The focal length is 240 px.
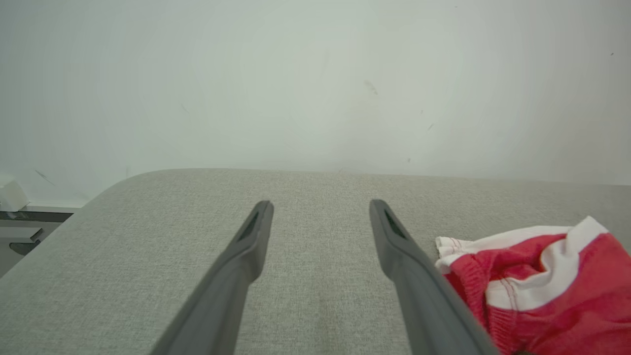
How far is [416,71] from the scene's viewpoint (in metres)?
0.511

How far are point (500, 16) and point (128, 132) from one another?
2.778 feet

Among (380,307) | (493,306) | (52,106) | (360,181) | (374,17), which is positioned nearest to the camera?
(493,306)

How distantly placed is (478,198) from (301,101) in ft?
1.260

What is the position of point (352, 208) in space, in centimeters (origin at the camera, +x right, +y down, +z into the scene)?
(4.4, 4.1, 27.6)

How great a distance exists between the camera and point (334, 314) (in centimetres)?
16.8

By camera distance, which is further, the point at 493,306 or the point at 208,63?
the point at 208,63

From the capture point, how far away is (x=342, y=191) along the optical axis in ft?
1.018

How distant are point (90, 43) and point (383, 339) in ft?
2.291

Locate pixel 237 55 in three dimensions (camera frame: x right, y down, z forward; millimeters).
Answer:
(-156, -238, 490)

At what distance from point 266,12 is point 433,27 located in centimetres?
32.7

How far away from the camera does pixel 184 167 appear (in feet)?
2.039

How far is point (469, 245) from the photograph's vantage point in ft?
0.692

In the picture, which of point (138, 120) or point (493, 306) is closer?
point (493, 306)

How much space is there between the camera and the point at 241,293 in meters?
0.071

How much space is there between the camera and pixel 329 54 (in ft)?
1.613

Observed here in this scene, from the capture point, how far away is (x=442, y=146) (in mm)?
603

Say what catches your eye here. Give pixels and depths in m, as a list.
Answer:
- garment (552,290): 0.133 m
